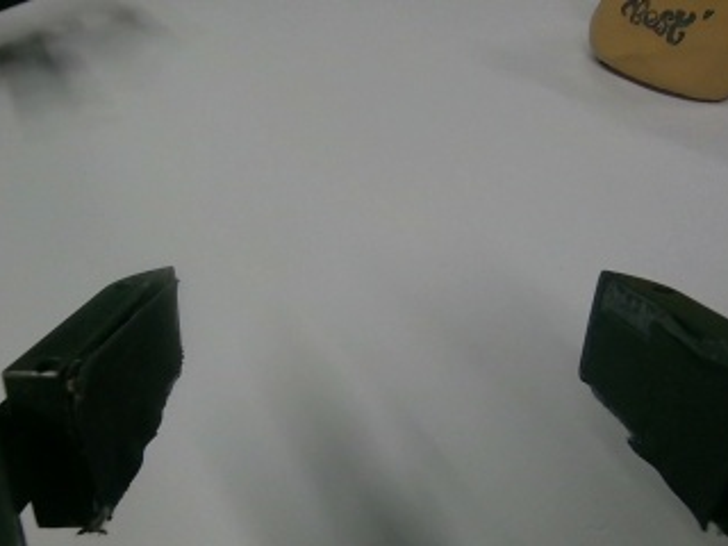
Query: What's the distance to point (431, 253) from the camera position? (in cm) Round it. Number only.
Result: 20
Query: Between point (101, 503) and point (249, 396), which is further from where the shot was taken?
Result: point (249, 396)
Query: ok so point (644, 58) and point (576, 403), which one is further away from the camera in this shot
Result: point (644, 58)
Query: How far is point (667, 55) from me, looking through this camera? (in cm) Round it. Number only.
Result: 23
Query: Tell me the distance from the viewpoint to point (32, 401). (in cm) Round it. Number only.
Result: 6
